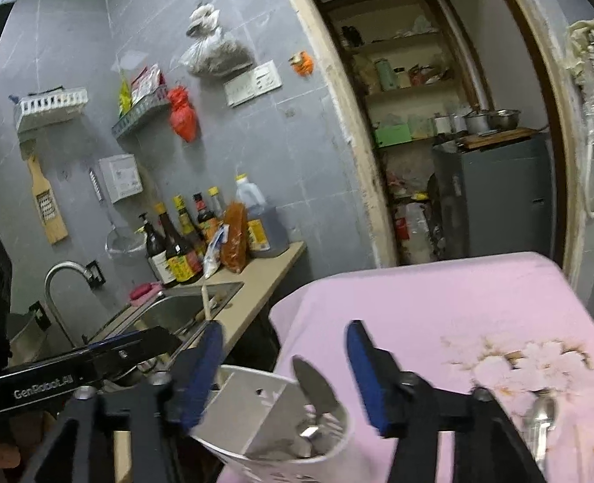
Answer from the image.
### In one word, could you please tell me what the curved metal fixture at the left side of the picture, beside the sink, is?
Faucet

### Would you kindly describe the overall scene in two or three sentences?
This is a kitchen with grey tiled walls, where bottles stand on a counter next to a sink and baskets and utensils hang above. A table with a pink floral cloth fills the right foreground, and a dark gripper reaches in around a white utensil holder. Behind the table, a doorway opens onto cluttered shelves and a grey cabinet-like unit with pots on top.

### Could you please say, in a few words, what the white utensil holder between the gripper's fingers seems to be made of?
White plastic

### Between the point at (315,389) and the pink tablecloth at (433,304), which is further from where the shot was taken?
pink tablecloth

